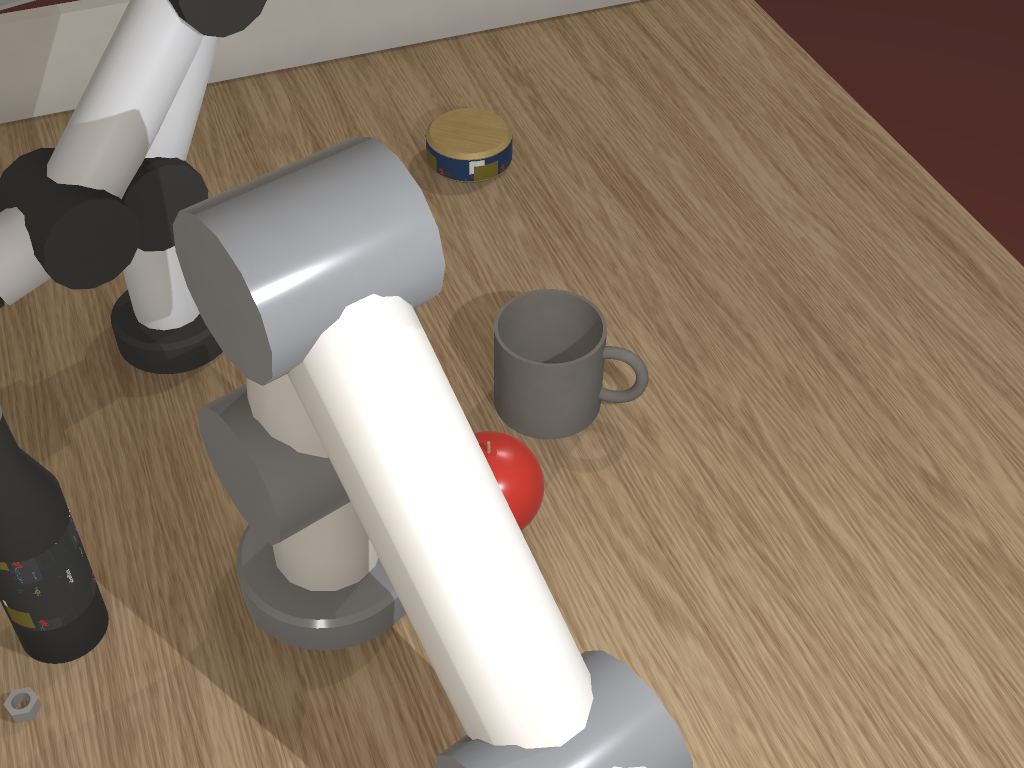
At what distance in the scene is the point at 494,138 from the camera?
124.5cm

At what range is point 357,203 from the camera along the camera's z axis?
0.644 metres

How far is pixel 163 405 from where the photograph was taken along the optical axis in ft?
3.415

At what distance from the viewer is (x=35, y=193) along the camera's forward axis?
90.2cm

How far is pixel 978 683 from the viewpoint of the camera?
0.868m

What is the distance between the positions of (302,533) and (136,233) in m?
0.269

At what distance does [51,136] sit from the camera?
1301mm

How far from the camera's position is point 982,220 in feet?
7.466

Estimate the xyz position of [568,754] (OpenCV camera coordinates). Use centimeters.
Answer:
(2.9, 19.3, 66.8)

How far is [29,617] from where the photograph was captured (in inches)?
32.76

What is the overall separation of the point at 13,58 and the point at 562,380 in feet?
2.271

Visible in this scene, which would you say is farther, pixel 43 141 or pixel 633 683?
pixel 43 141

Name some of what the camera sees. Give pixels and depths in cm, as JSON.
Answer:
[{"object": "can", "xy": [469, 145], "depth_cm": 123.6}, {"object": "mug", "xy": [559, 386], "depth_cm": 97.6}]

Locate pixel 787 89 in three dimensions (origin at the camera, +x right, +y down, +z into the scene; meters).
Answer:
(0.295, -0.315, 1.373)

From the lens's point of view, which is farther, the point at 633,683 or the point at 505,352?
the point at 505,352

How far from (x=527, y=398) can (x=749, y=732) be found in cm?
30.1

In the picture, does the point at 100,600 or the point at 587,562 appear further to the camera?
the point at 587,562

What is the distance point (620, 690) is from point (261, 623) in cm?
29.9
